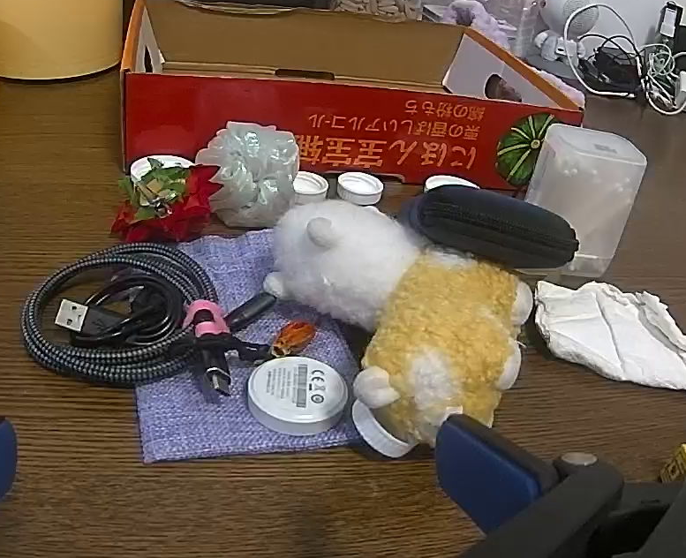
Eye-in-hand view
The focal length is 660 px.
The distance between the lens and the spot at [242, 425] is 25.1 centimetres.
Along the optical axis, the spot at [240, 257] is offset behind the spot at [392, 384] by 10.9 centimetres.
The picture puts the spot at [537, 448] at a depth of 27.5 centimetres.
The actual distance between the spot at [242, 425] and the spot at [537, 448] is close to 12.9 centimetres.
